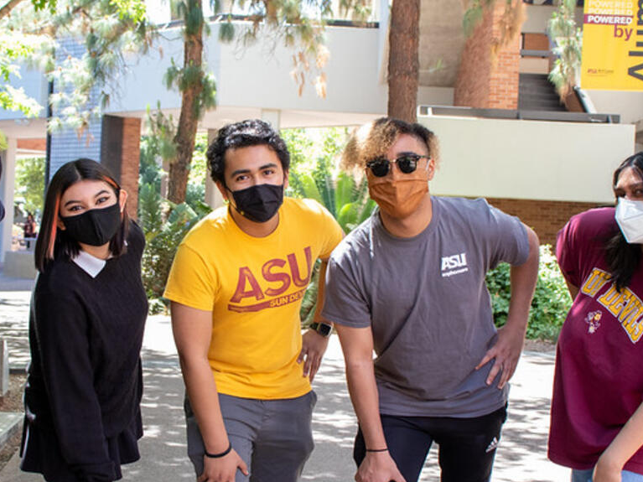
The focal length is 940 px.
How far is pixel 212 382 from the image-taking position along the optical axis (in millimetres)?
3245

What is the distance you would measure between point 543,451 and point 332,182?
8414 mm

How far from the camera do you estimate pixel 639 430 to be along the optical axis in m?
2.77

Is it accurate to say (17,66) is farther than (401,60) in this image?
Yes

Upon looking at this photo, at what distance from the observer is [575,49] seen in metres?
17.9

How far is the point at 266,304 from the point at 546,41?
2751 centimetres

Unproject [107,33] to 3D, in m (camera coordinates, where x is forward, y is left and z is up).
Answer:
(16.84, 3.85, 3.75)

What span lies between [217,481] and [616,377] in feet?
4.49

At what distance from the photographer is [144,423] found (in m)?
6.95

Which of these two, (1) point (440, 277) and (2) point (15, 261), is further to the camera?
(2) point (15, 261)

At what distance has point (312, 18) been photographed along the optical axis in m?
17.2

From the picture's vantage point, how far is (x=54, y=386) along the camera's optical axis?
2884mm

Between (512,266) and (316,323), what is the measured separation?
0.81m

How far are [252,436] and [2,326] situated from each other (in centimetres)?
1041

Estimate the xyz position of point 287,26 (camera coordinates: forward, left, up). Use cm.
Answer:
(1731, 63, 394)

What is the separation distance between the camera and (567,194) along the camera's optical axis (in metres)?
17.3

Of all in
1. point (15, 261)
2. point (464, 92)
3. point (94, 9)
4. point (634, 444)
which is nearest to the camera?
point (634, 444)

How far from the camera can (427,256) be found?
3.31 meters

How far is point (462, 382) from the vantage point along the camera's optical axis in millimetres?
3387

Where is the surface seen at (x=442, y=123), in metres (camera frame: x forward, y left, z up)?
(17.09, -2.17, 2.12)

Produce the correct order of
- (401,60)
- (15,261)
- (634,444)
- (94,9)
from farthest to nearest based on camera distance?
(15,261) > (94,9) > (401,60) > (634,444)

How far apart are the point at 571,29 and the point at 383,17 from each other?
416 centimetres

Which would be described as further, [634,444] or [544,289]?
[544,289]
